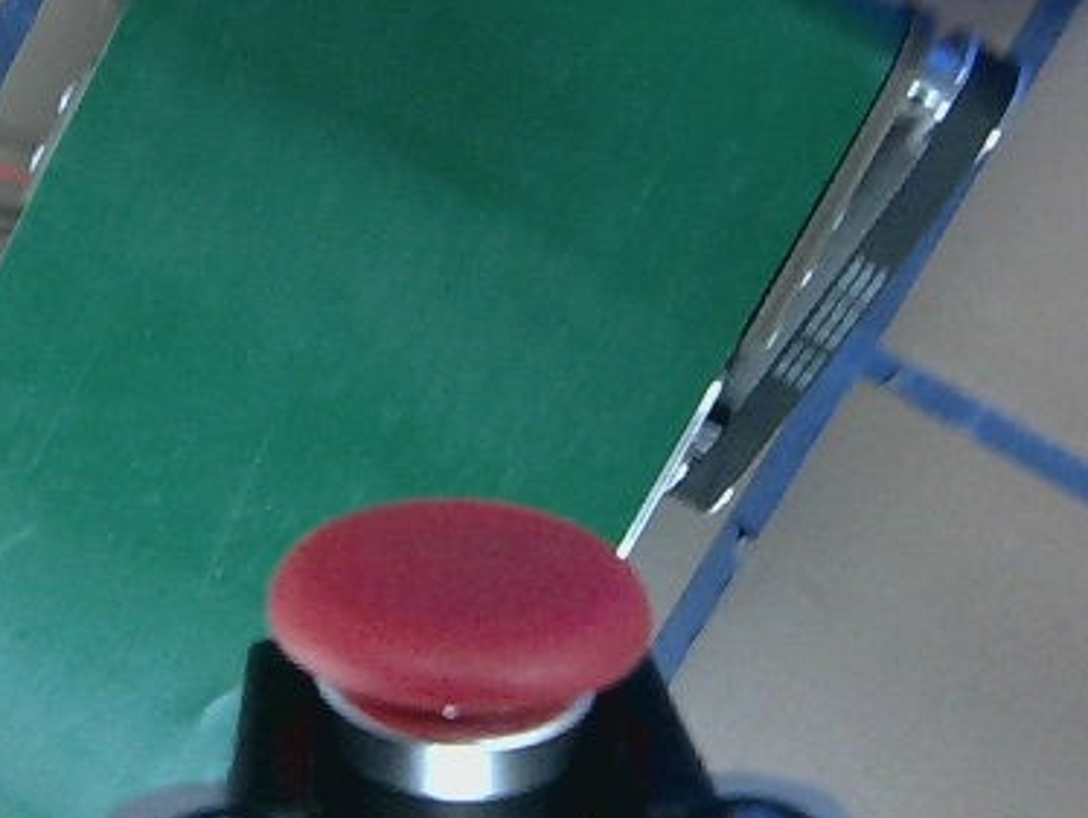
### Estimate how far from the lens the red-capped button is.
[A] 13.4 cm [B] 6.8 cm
A

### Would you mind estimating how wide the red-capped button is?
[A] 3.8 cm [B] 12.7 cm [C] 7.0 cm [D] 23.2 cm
A

